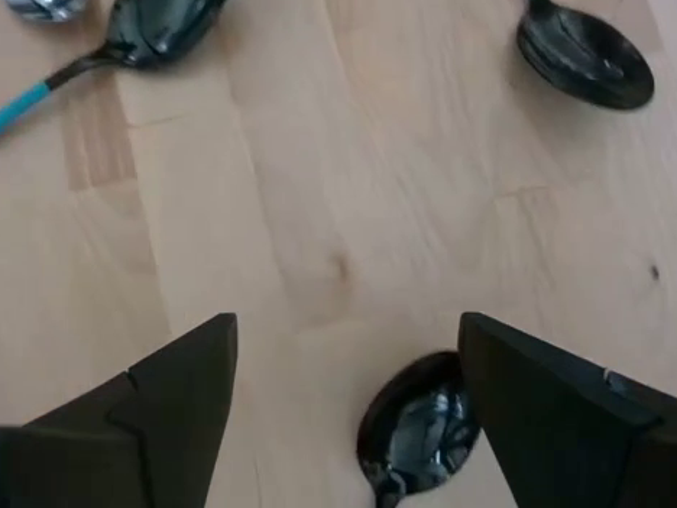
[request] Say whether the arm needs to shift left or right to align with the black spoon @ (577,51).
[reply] right
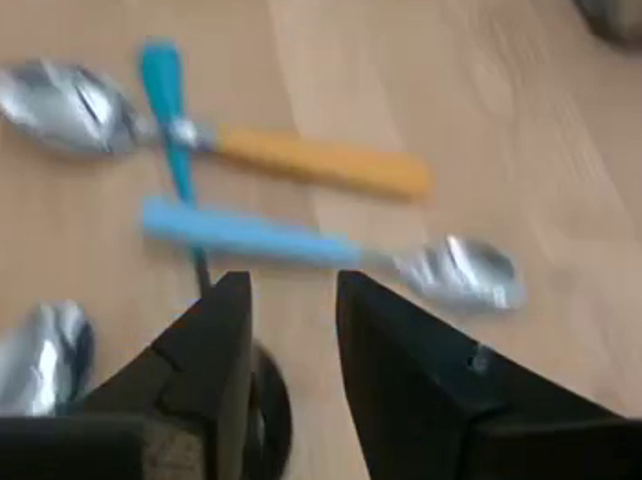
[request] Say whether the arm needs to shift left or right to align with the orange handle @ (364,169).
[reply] right
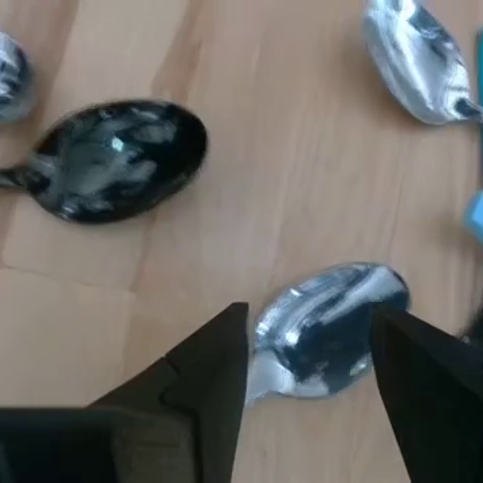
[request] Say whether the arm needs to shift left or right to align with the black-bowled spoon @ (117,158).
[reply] left
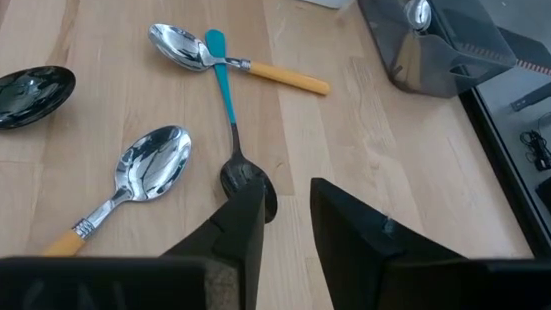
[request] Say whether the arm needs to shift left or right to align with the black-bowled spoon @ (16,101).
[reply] left
